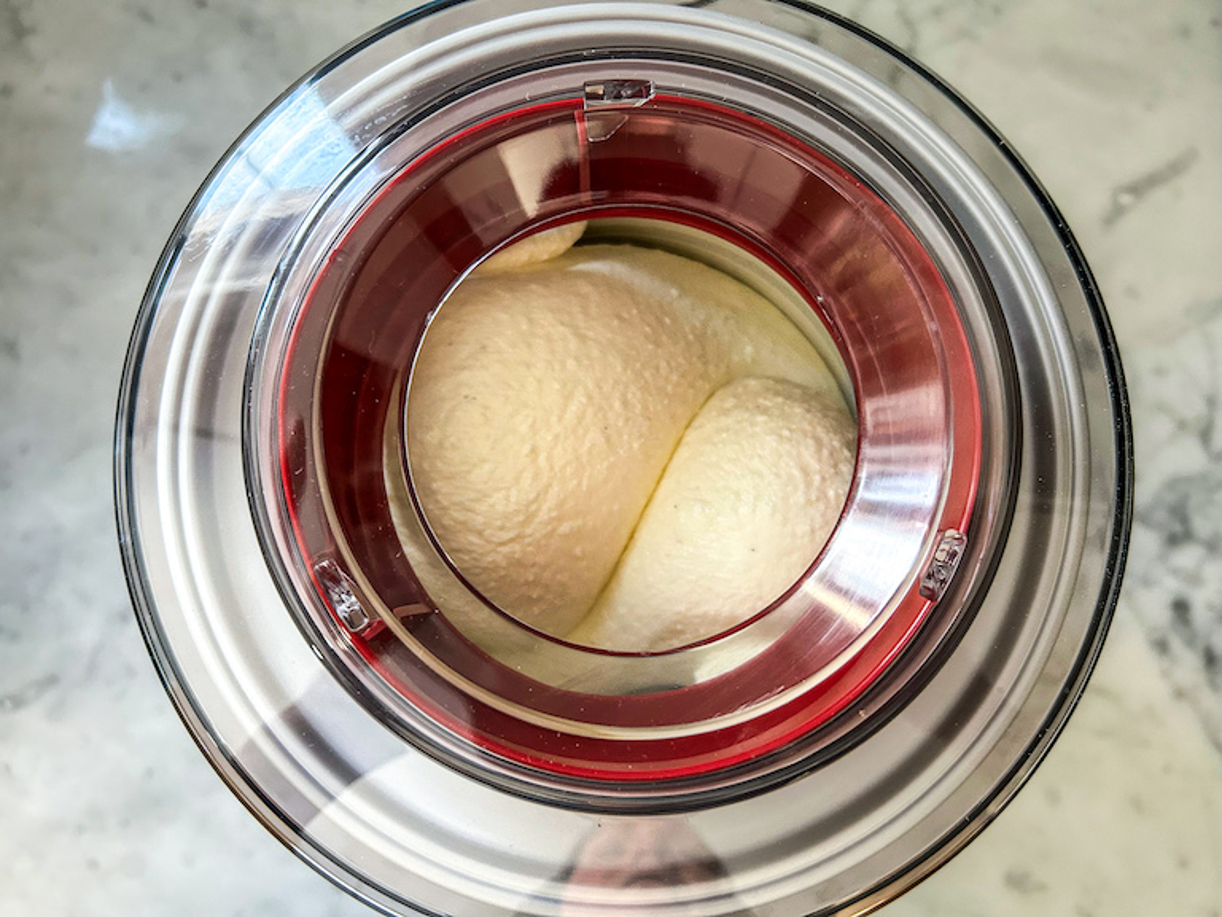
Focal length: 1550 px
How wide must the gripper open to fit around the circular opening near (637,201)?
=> 12.5cm.
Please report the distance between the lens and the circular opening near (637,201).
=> 29.4cm.
